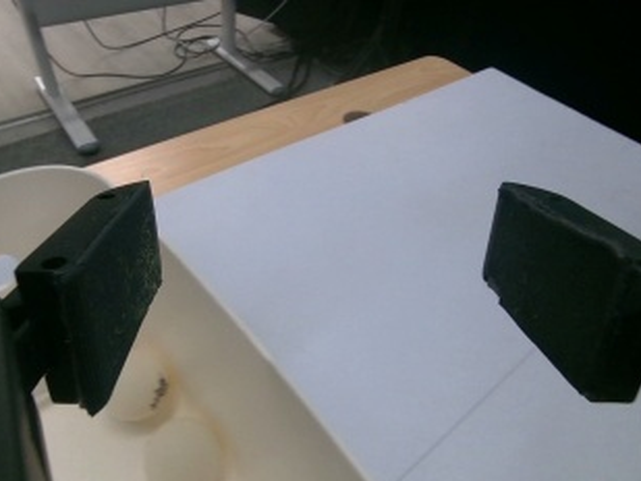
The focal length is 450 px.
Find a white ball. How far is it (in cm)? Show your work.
Position in the image: (183, 450)
Edges: (146, 458), (220, 458)
Apparent span = 220 − 146 = 74 px
Actual span ≈ 4.2 cm
Depth = focal length × actual span ÷ apparent span = 450 × 4.2 ÷ 74 = 25.5 cm
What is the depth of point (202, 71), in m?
2.014
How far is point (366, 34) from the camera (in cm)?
182.2
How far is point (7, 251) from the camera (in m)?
0.214
